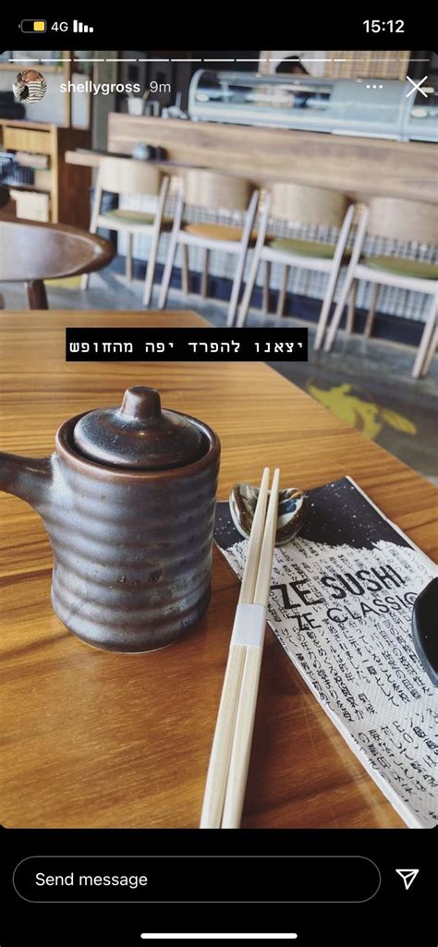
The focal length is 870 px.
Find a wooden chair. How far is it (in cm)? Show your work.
Location: (212, 233)
Opposite edges: (202, 296), (223, 175)
Size in pixels = sqrt((223 - 202)^2 + (296 - 175)^2) = 123 px
True size ≈ 66.2 cm
Depth = focal length * true size / size in pixels = 870 * 66.2 / 123 = 468.2 cm
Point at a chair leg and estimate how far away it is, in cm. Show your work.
Location: (236, 286)
Opposite edges: (229, 325), (244, 245)
Size in pixels = sqrt((244 - 229)^2 + (325 - 245)^2) = 81 px
True size ≈ 43.1 cm
Depth = focal length * true size / size in pixels = 870 * 43.1 / 81 = 462.9 cm
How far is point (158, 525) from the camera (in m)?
1.027
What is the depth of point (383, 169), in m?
4.498
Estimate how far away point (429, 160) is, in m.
4.349
